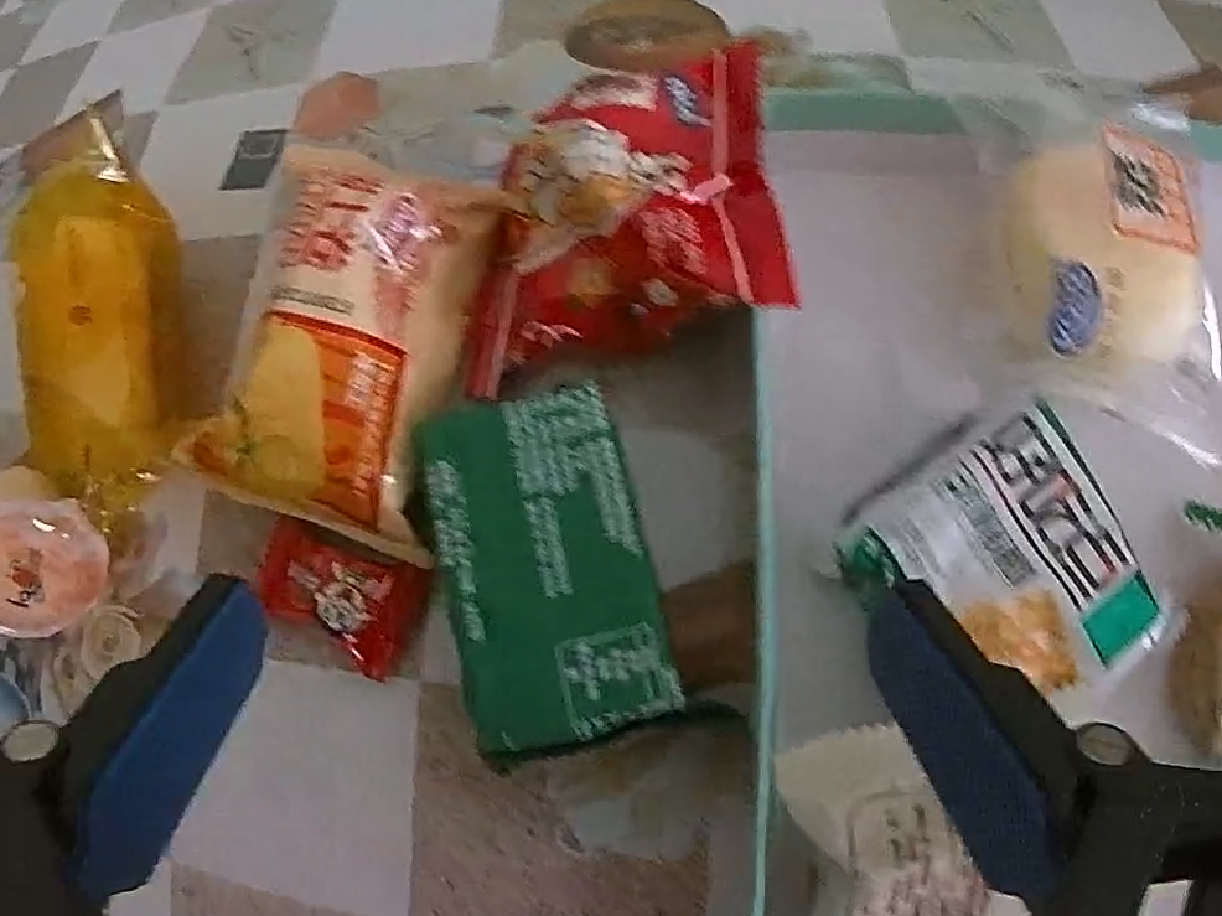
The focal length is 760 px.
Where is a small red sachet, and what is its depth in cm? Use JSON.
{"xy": [337, 593], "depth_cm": 15.6}
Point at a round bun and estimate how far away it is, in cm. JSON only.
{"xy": [1099, 258], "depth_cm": 12.4}
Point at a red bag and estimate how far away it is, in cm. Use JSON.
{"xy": [641, 233], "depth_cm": 14.4}
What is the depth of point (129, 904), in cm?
14.1
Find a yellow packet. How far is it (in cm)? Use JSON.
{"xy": [96, 314], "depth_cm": 16.6}
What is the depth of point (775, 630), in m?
0.15
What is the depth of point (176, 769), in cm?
7.5
